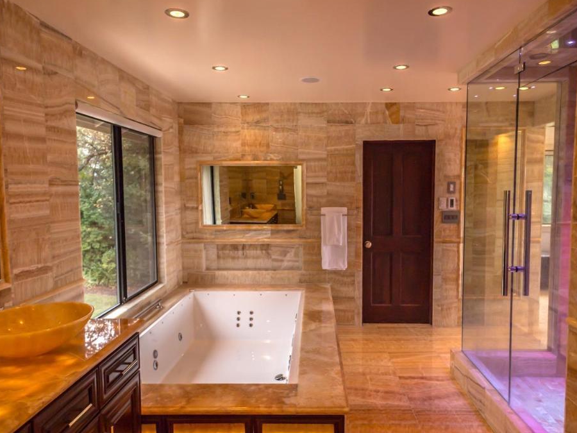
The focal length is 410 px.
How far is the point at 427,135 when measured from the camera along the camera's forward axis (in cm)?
431

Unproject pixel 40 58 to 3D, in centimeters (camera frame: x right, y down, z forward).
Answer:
(-131, -84, 221)

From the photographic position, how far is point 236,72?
3260 millimetres

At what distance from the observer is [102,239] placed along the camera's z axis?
3.21m

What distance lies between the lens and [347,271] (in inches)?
176

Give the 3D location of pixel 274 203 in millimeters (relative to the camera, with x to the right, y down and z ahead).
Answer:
(-153, -141, 4497)

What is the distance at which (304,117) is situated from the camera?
173 inches

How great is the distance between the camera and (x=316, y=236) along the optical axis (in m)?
4.47

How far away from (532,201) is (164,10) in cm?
273

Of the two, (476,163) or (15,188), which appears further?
(476,163)

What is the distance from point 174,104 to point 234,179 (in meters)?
1.00

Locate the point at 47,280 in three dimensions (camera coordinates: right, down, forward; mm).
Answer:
(-1299, 343, 2256)

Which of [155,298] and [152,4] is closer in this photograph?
[152,4]

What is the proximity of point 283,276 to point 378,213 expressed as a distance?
4.19 ft

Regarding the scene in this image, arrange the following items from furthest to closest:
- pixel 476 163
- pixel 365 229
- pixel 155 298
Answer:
pixel 365 229, pixel 155 298, pixel 476 163

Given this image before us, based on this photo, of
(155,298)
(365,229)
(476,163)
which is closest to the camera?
(476,163)

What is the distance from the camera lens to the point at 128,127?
3413 mm

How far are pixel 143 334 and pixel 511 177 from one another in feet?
9.44

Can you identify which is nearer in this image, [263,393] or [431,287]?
[263,393]

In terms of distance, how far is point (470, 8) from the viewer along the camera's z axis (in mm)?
2056

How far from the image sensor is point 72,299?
8.10 feet

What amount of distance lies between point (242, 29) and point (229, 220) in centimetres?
249

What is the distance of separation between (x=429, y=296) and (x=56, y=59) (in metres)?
3.98
